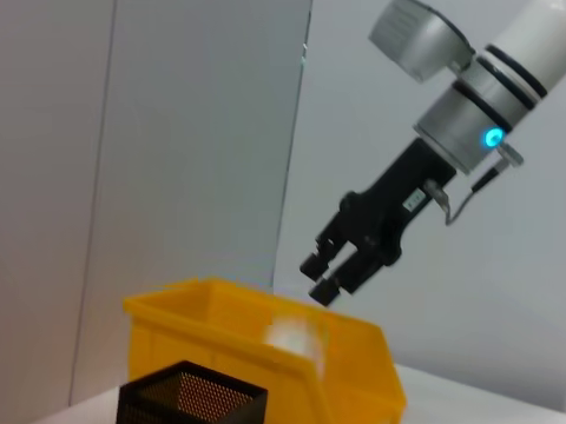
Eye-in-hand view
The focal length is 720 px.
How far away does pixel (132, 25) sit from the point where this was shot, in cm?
Estimated at 64.3 cm.
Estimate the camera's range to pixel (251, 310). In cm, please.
Looks like 69.0 cm.
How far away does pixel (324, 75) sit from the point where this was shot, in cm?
96.5 cm or so.
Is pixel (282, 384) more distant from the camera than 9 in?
yes
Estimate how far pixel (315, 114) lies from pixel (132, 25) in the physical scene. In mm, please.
Around 379 mm.
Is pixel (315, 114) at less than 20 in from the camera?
no
